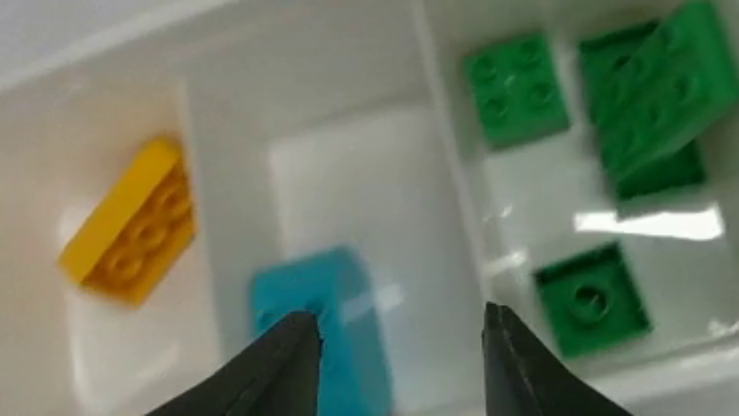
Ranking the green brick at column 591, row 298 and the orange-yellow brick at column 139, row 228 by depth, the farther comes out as the orange-yellow brick.
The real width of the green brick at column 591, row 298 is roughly 3 centimetres.
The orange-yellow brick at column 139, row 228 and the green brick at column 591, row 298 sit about 17 centimetres from each other.
